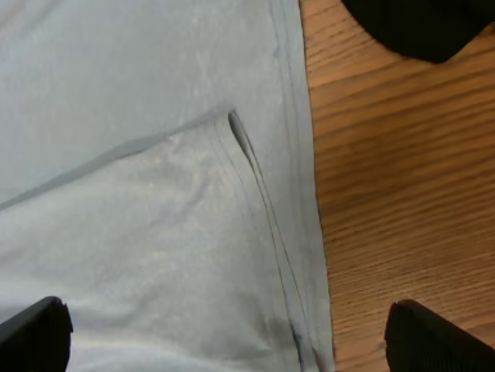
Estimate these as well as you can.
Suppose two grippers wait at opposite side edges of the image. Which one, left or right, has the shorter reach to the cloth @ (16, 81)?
left
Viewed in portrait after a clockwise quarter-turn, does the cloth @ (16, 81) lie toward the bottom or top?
top
